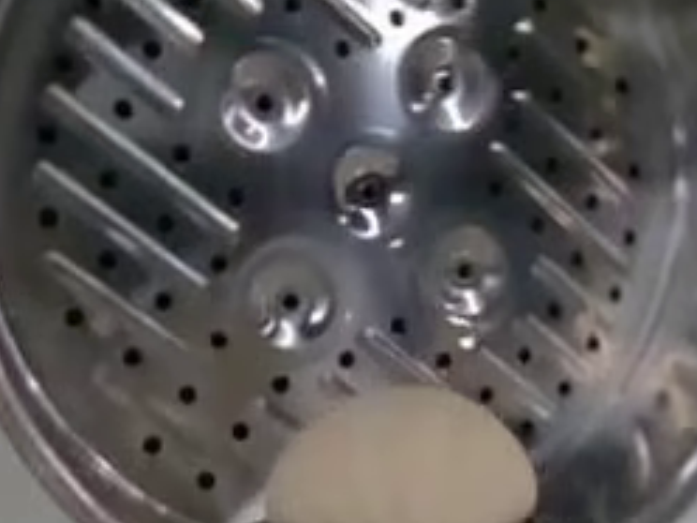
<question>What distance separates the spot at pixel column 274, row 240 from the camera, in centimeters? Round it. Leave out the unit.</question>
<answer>35</answer>
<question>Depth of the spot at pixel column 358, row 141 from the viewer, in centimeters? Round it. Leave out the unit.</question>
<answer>36</answer>
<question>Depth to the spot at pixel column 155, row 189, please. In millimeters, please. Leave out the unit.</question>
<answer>334</answer>
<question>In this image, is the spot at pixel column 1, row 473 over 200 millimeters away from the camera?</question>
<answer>Yes.</answer>
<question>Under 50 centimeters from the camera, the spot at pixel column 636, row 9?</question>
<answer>Yes.</answer>
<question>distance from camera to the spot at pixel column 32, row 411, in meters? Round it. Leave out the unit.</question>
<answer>0.26</answer>
